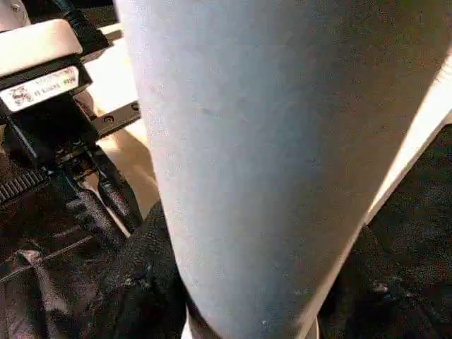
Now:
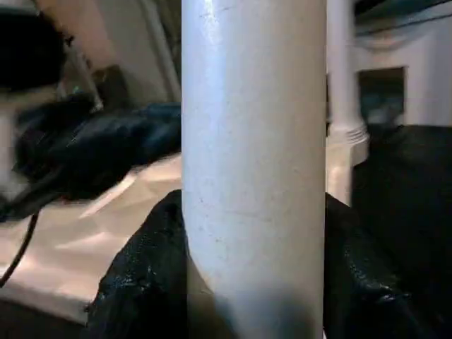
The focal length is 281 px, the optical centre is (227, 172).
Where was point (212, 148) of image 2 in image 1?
moved
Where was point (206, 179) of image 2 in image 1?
moved
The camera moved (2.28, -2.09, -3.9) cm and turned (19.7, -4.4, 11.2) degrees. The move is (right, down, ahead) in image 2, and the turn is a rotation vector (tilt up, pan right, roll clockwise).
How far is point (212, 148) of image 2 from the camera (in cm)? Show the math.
Match in image 1: it moved, so can't triangulate
Depth by eye ≈ 7.0 cm
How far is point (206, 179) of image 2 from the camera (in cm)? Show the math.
Match in image 1: it moved, so can't triangulate
Depth by eye ≈ 7.1 cm
